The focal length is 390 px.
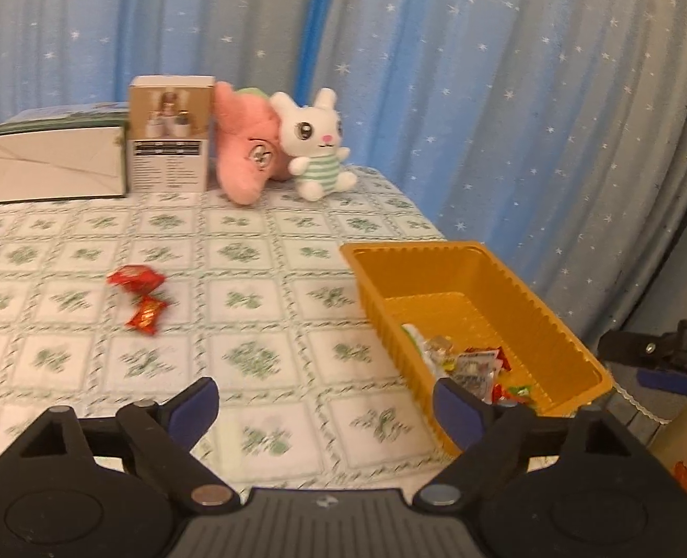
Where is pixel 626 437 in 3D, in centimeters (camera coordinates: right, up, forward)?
(6.8, -3.7, 6.9)

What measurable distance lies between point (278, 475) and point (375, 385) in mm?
134

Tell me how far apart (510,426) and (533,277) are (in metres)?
1.25

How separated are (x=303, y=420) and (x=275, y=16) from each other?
73.1 cm

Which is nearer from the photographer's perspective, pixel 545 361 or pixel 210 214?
pixel 545 361

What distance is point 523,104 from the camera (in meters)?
0.82

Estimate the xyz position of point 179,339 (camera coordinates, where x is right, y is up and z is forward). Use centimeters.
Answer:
(-16.1, -6.0, 35.8)

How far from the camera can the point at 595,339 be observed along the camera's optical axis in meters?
1.20

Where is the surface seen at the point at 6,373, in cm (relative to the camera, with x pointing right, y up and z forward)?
(-32.0, -8.8, 26.0)

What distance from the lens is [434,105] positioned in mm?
858

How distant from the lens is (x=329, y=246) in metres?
0.55

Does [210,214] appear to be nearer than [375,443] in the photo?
No

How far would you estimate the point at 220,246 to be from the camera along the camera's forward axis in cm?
49.7

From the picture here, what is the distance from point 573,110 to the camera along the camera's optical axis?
848mm

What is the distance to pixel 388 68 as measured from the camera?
75.9 centimetres

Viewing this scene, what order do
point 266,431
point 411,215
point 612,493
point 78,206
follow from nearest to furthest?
point 612,493, point 266,431, point 78,206, point 411,215

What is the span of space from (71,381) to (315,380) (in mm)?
231

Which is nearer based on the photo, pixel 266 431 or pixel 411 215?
pixel 266 431

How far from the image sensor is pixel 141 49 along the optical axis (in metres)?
0.73

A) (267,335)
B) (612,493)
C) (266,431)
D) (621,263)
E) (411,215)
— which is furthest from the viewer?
(621,263)

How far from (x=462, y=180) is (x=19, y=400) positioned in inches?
39.73

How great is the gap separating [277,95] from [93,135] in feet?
1.01

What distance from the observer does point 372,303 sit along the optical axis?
374 mm
